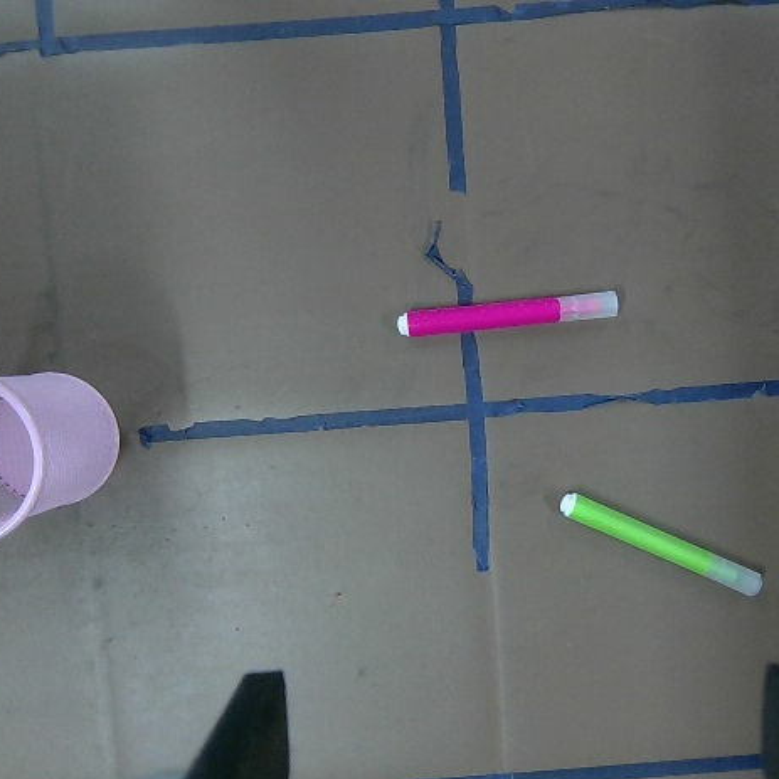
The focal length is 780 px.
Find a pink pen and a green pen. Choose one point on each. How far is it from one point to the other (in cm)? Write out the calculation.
Pink pen: at (599, 303), depth ≈ 47.6 cm
Green pen: at (581, 508), depth ≈ 47.7 cm
Offset in the image plane ≈ 12.6 cm
Depth offset = 47.7 - 47.6 = 0.1 cm
Total distance = √(offset in the image plane² + depth offset²) = √(12.6² + 0.1²) = 12.6 cm
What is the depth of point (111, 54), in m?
0.470
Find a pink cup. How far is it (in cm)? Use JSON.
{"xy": [15, 446], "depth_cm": 47.8}
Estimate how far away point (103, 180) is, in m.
0.474
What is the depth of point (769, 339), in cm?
48.5
